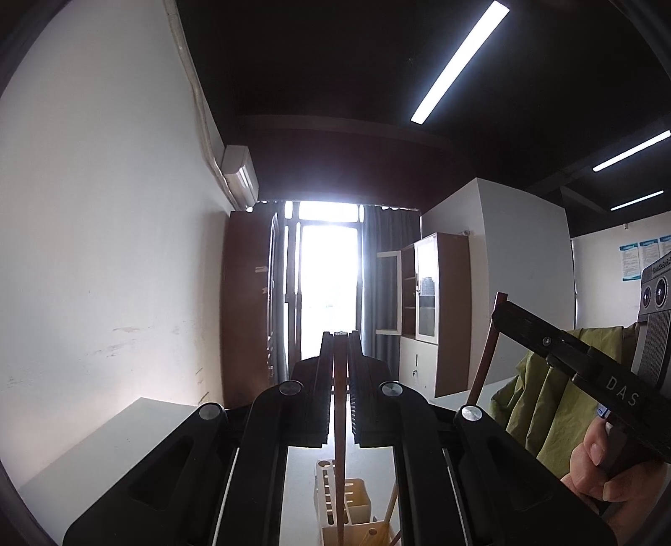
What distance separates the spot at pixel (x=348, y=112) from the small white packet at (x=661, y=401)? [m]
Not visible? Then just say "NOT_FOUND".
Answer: NOT_FOUND
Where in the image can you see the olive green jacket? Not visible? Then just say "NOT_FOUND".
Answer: (x=545, y=399)
